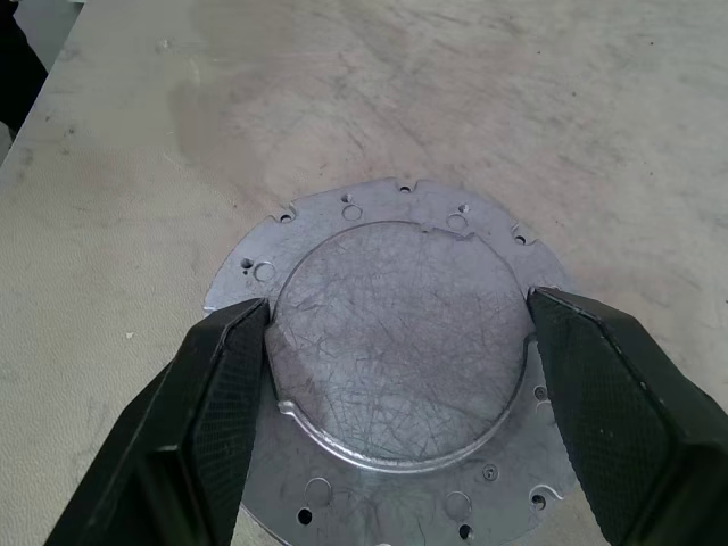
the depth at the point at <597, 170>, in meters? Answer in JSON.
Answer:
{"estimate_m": 0.191}
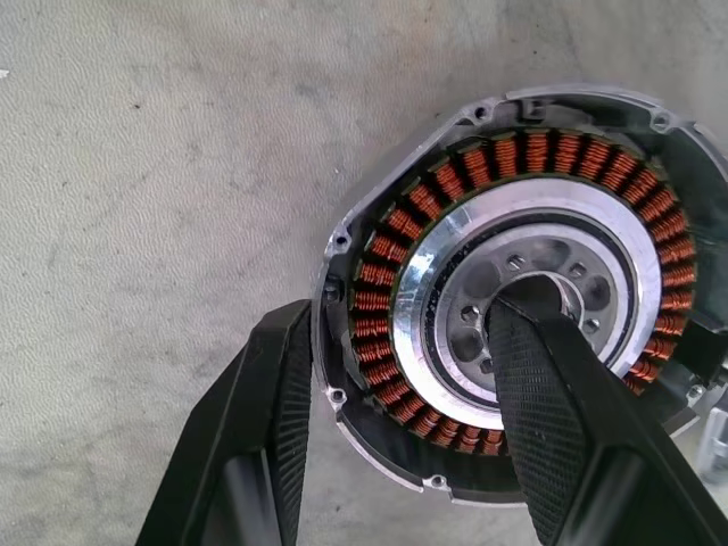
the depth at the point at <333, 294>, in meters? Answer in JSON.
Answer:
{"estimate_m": 0.102}
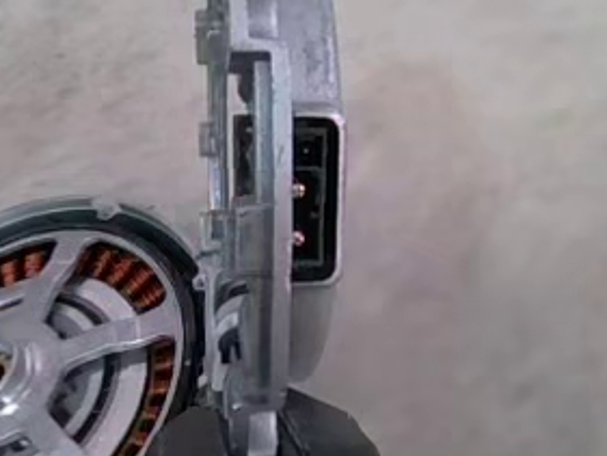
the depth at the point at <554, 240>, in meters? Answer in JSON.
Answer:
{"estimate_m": 0.185}
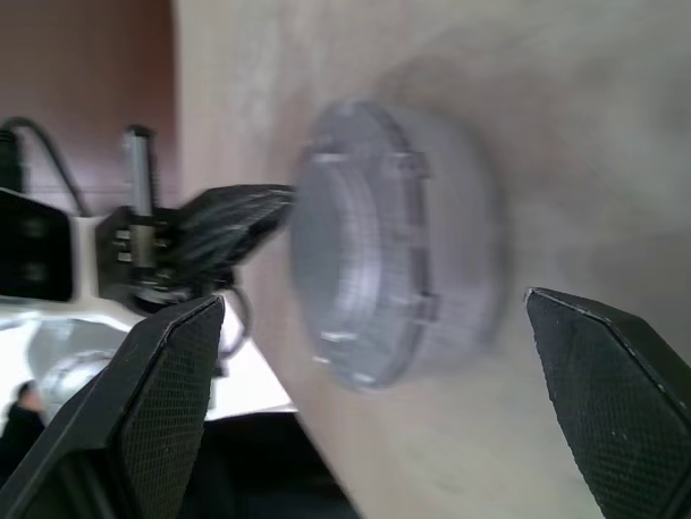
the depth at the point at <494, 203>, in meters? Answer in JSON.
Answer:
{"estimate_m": 0.139}
